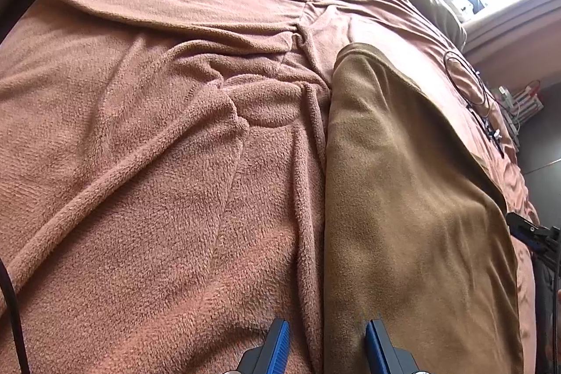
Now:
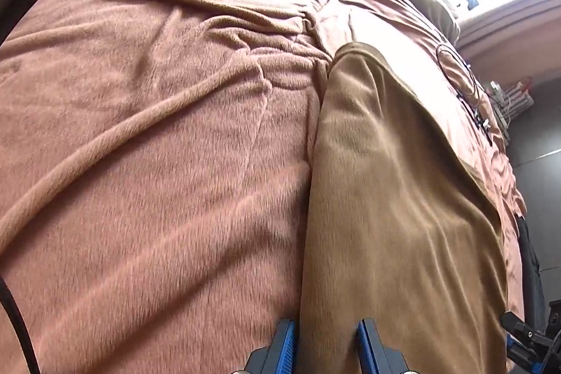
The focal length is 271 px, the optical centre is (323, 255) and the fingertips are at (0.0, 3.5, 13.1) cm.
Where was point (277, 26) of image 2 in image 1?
[259, 46]
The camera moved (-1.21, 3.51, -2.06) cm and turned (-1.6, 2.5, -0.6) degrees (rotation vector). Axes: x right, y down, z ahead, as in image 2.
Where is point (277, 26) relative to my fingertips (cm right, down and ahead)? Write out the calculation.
Same point in image 1: (259, 46)
Lens distortion: large, but it mostly cancels out here
With the camera's turn undone = (259, 46) rotated by (1.6, -2.5, 0.6) degrees = (247, 30)
Shift in x = 247 − 277 = -30 px
Pixels from centre = 247 − 323 = -76 px
Depth = (focal length × move right − pixels from centre × move ahead) ÷ shift = (271 × (-1.21) − (-76) × (-2.06)) ÷ (-30) = (-327.91 − 156.56) ÷ (-30) = -484.47 ÷ (-30) = 16.1 cm
Right of the camera ≈ -3.8 cm
Down from the camera ≈ -18.9 cm
Offset = (right, down, depth) − fingertips = (-3.8, -18.9, 16.1) − (0.0, 3.5, 13.1) = (-3.8, -22.4, 3.0) cm
If I closed now, would that point be between the fingertips? no
